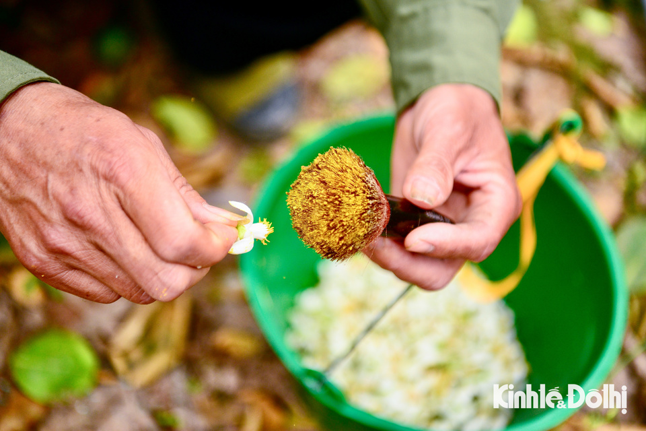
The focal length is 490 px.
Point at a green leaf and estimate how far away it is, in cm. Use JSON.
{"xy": [54, 366], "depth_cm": 44.1}
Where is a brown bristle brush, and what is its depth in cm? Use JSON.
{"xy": [348, 207], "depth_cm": 26.5}
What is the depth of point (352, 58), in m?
0.688
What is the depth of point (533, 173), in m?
0.402
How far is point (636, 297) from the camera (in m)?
0.507
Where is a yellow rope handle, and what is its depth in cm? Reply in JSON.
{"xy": [529, 196], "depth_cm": 41.8}
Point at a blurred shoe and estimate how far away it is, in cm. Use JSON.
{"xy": [256, 97], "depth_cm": 64.7}
